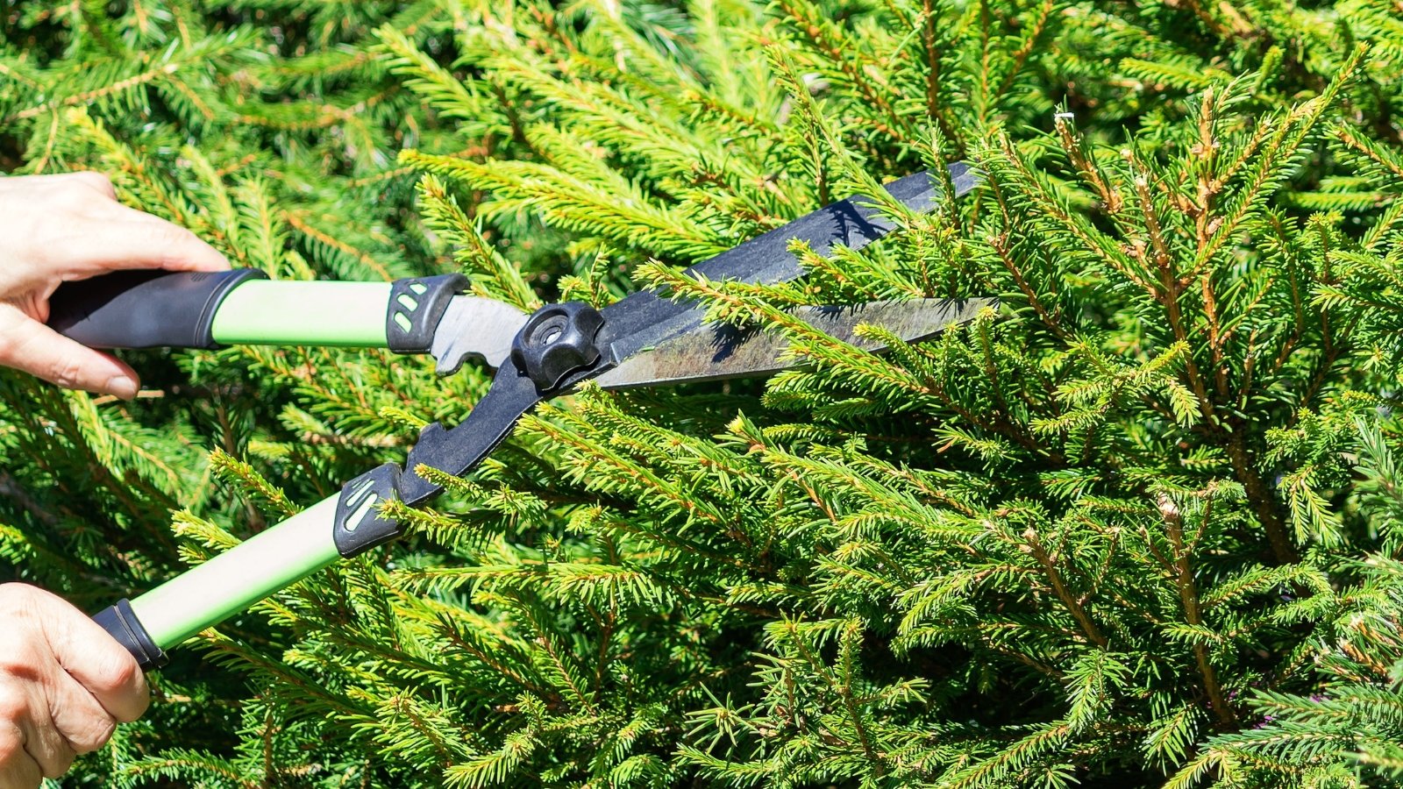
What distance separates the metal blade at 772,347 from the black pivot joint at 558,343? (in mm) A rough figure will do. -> 114 millimetres
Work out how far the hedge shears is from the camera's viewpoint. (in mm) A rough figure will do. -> 867 millimetres
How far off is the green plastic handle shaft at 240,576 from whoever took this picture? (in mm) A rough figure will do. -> 812 millimetres
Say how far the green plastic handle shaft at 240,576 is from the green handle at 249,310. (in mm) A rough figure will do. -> 168 millimetres
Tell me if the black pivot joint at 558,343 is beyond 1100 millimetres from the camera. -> nope
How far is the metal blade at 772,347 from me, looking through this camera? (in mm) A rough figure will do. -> 799 millimetres
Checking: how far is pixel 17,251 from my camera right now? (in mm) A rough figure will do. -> 908 millimetres
